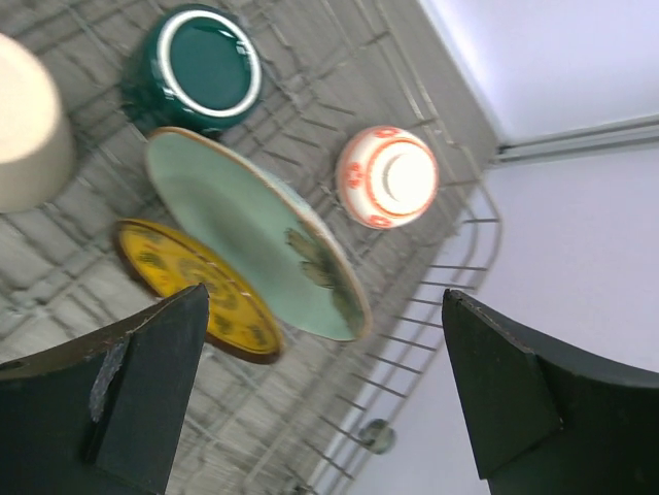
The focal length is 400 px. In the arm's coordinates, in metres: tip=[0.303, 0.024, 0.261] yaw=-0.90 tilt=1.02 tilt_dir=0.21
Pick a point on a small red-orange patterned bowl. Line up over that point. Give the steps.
Small red-orange patterned bowl: pixel (387, 170)
Where the gripper would land: (189, 270)
Gap right in the picture: about 0.189 m
Gap up in the picture: about 0.092 m
Picture right, in the arm's axes = (cos(yaw), sin(yaw)) = (cos(-0.90), sin(-0.90)) = (0.622, -0.783)
Picture up, in the arm's axes = (-sin(yaw), cos(yaw)) = (0.783, 0.622)
Move = gap right * picture right + gap up * picture up = 0.189 * (0.622, -0.783) + 0.092 * (0.783, 0.622) = (0.190, -0.091) m
New position = tip + move = (0.303, 0.024) + (0.190, -0.091) = (0.493, -0.067) m
Distance to move = sqrt(0.190^2 + (-0.091)^2) = 0.211 m
Lined up to begin with (within 0.02 m)? 0.211 >= 0.02, so no
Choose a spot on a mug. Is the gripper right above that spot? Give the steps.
Mug: pixel (193, 74)
Where the gripper would land: (189, 270)
Gap right in the picture: about -0.006 m
Gap up in the picture: about 0.131 m
Picture right, in the arm's axes = (cos(yaw), sin(yaw)) = (cos(-0.90), sin(-0.90)) = (0.622, -0.783)
Picture up, in the arm's axes = (-sin(yaw), cos(yaw)) = (0.783, 0.622)
Move = gap right * picture right + gap up * picture up = -0.006 * (0.622, -0.783) + 0.131 * (0.783, 0.622) = (0.099, 0.086) m
New position = tip + move = (0.303, 0.024) + (0.099, 0.086) = (0.402, 0.110) m
Distance to move = sqrt(0.099^2 + 0.086^2) = 0.131 m
Lined up (within 0.02 m)? 0.131 >= 0.02, so no
